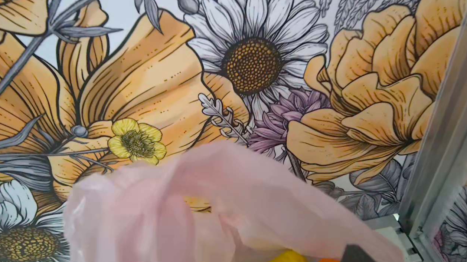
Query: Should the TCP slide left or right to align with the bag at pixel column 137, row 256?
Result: left
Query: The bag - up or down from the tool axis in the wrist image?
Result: up
